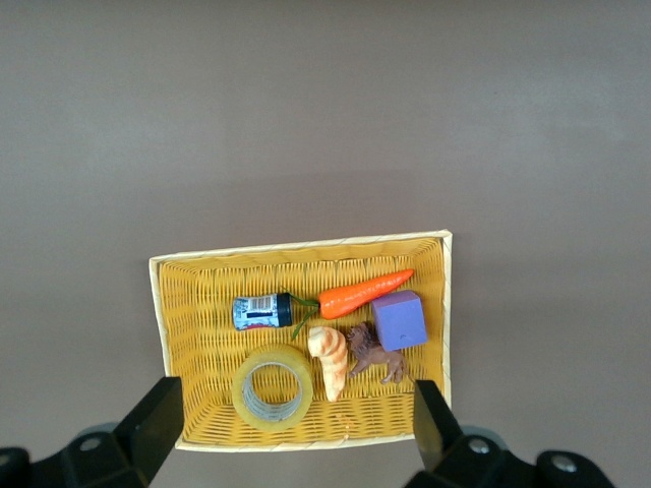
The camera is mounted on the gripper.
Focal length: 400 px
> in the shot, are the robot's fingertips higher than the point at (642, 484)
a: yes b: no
a
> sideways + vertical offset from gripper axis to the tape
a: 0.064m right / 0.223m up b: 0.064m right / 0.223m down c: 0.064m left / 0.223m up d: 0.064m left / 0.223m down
d
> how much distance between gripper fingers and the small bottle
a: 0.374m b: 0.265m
a
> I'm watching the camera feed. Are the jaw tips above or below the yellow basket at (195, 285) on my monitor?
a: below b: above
a
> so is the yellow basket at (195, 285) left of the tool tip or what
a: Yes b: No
a
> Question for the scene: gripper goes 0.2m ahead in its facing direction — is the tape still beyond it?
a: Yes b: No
a
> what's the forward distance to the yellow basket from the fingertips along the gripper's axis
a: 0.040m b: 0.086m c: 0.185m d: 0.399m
d
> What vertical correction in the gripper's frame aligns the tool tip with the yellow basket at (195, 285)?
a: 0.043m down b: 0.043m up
a
